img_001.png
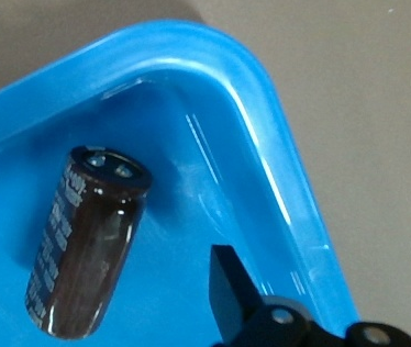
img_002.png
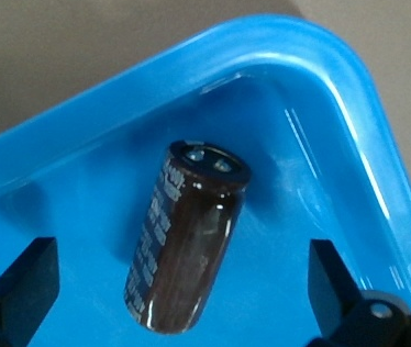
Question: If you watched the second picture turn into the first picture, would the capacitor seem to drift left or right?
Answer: left

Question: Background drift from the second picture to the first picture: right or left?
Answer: left

